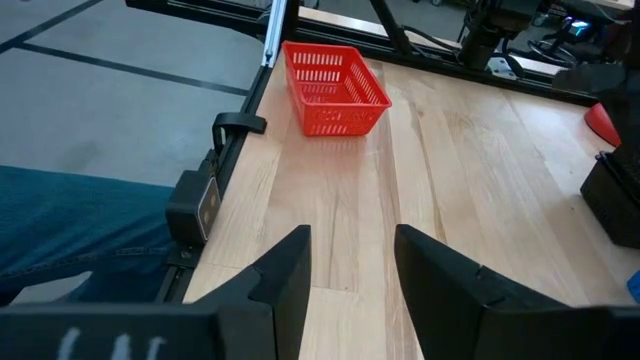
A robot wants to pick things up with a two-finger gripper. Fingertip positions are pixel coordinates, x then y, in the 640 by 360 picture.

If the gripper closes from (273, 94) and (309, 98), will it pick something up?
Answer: Yes

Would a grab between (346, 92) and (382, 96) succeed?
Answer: Yes

